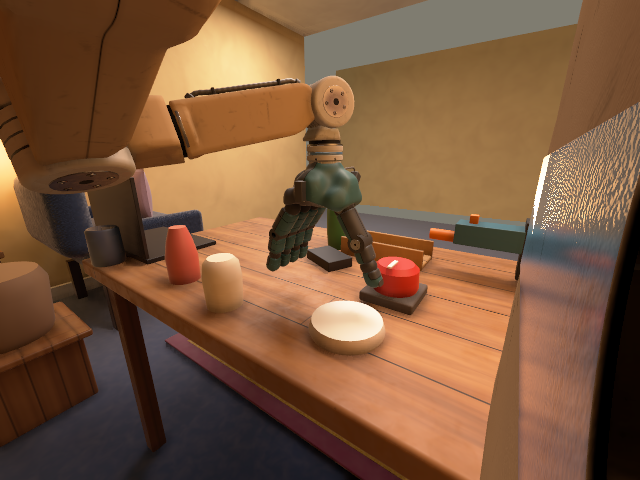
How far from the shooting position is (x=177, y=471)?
950 millimetres

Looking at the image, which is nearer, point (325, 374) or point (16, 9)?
point (16, 9)

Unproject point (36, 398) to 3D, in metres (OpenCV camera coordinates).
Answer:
(-1.101, 0.616, 1.087)

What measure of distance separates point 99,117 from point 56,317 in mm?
1533

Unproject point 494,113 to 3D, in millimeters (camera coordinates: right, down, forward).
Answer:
(2656, -1926, 4258)

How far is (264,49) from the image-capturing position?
10.823 ft

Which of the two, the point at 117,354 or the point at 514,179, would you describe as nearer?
the point at 117,354

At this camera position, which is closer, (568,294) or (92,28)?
(568,294)

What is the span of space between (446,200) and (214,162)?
3.891 metres

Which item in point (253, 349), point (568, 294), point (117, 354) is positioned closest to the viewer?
point (568, 294)

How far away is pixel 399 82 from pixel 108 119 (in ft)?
18.480

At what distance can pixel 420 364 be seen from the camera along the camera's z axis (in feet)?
1.317

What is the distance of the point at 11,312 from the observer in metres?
1.011

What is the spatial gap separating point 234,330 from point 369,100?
5.670 metres

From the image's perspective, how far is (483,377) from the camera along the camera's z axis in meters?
0.378

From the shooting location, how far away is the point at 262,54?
10.785ft

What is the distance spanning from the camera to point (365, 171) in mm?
5689

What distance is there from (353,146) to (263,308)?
18.384ft

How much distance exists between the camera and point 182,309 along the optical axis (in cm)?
54.6

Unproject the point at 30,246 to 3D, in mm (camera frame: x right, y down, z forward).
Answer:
(-2019, 45, 1950)

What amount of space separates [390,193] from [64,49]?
5.629m

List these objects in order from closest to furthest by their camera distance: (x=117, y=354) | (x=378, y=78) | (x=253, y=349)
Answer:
(x=253, y=349)
(x=117, y=354)
(x=378, y=78)

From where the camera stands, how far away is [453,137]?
182.97 inches
